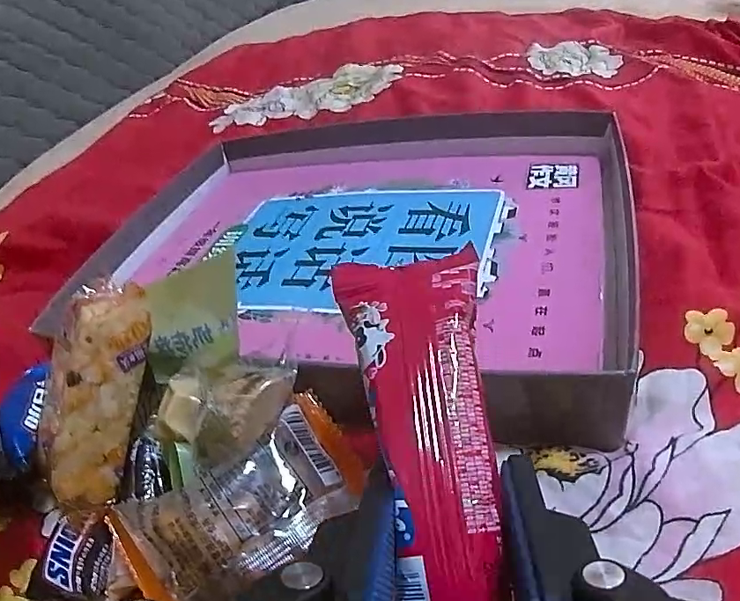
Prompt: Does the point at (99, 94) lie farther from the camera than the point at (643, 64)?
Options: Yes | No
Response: Yes

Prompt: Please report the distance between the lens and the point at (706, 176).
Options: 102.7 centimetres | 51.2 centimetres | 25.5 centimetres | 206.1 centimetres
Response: 25.5 centimetres

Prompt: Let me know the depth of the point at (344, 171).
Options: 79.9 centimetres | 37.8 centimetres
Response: 37.8 centimetres

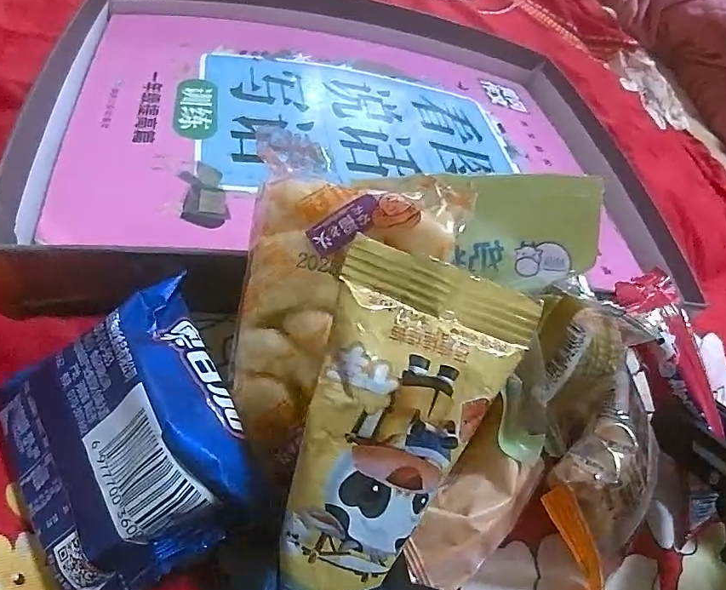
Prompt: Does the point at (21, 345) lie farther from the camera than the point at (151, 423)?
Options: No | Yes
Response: Yes

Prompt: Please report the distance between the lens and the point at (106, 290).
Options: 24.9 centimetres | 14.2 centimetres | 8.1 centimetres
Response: 14.2 centimetres

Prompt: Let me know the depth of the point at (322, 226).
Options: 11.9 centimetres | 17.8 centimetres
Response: 11.9 centimetres

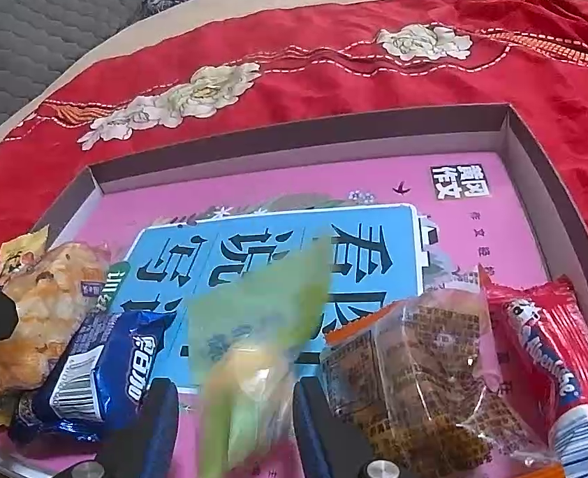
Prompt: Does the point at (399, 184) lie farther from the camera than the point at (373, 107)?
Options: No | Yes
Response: No

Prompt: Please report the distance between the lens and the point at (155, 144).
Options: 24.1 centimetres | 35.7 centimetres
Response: 35.7 centimetres

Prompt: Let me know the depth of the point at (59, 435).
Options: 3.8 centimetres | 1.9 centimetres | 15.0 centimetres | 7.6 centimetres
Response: 15.0 centimetres

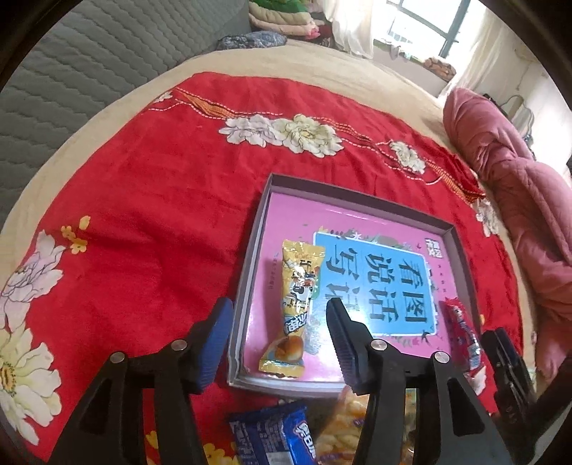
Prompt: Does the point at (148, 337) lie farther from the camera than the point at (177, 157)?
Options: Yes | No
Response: No

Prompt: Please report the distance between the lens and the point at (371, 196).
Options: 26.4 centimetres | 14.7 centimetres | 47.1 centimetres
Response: 26.4 centimetres

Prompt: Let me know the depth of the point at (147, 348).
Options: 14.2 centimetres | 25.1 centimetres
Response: 14.2 centimetres

